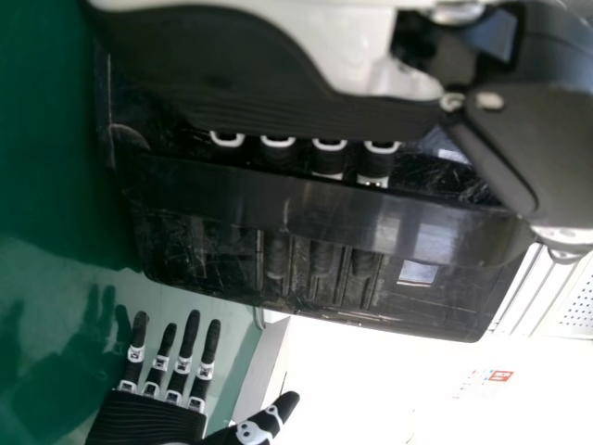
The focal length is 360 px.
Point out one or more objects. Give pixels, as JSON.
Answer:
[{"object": "handle", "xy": [323, 211]}]

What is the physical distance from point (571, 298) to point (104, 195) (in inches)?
30.80

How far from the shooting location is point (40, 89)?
0.136 metres

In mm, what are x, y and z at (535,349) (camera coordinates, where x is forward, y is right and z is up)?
(676, 524, -315)

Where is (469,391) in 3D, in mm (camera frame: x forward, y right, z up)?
(786, 421, -459)

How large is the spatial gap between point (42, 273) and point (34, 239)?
0.068 ft

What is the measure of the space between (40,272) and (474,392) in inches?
37.52

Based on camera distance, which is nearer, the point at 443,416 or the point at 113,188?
the point at 113,188

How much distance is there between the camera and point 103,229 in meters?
0.208

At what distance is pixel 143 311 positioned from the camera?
266mm

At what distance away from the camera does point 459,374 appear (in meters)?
0.766

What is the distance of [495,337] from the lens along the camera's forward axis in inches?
26.85

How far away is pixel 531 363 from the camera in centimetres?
70.4

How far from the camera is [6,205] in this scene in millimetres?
132

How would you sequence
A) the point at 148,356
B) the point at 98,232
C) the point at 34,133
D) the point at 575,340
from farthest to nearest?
the point at 575,340, the point at 148,356, the point at 98,232, the point at 34,133

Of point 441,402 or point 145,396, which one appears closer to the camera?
point 145,396

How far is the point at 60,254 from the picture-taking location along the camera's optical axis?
0.174 m

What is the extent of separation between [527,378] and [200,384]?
2.778 ft
